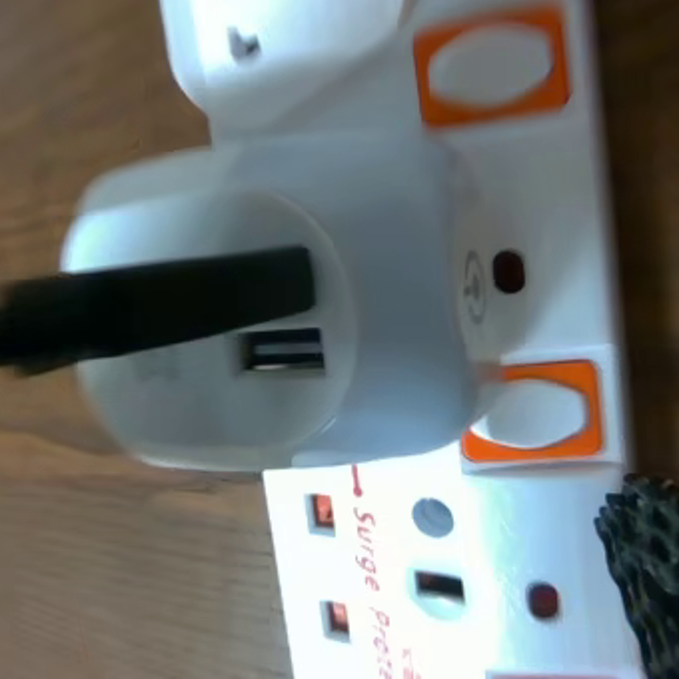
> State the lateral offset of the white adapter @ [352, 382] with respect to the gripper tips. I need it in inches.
0.4in right
